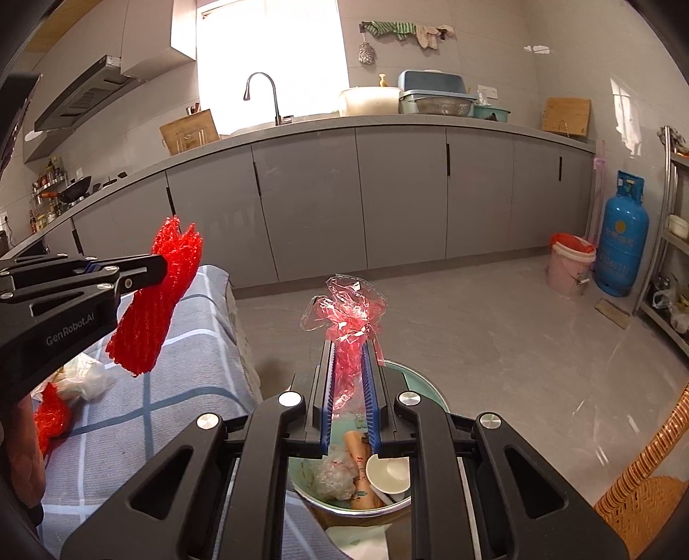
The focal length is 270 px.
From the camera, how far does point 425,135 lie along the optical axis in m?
0.97

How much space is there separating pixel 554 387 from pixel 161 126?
2.24m

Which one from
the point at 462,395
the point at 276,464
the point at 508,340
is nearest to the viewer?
the point at 276,464

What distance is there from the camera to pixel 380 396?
8.2 cm

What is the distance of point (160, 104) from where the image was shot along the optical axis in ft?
3.71

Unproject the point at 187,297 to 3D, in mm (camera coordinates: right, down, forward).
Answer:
(-247, 23, 366)

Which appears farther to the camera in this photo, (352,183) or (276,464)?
(352,183)

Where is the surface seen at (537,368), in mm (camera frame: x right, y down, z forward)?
(662, 297, 707)

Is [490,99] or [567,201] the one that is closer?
[567,201]

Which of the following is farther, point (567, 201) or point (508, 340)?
point (567, 201)

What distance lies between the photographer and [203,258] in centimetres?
113.9

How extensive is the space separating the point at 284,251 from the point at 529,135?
4.523 feet

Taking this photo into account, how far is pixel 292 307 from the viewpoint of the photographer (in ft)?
3.96

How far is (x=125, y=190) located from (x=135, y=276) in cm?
132.1

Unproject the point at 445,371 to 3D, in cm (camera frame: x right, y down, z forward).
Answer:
(32.6, 28.8, 79.4)

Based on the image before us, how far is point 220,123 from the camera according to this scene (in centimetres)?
129.1

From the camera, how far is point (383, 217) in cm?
114.0

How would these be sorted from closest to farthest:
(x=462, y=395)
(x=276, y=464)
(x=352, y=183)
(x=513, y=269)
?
1. (x=276, y=464)
2. (x=462, y=395)
3. (x=352, y=183)
4. (x=513, y=269)

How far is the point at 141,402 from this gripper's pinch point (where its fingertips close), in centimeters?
23.1

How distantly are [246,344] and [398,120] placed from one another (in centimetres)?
98.2

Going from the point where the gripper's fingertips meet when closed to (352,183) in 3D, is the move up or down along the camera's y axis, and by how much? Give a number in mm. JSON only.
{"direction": "up", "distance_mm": 450}

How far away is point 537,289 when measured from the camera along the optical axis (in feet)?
3.54

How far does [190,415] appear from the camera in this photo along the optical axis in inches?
7.14

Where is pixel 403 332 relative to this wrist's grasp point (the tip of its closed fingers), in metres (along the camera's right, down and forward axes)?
(0.218, 0.152, 0.851)

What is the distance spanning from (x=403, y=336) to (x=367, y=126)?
0.84 metres

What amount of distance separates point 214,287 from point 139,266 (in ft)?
1.21

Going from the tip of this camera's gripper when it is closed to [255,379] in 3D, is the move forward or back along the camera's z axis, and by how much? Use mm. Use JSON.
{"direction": "forward", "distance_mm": 418}
